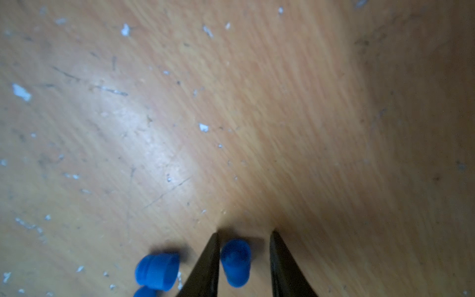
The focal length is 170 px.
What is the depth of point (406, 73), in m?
0.068
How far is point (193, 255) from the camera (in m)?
0.099
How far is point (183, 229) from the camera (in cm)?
9.4
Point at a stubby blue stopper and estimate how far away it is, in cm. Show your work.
Location: (236, 250)
Edge pixels: (222, 263), (250, 263)
Span in pixels = 250 - 222 = 28 px
Actual span ≈ 1.5 cm
Depth = focal length * actual span / span in pixels = 170 * 1.5 / 28 = 9.1 cm
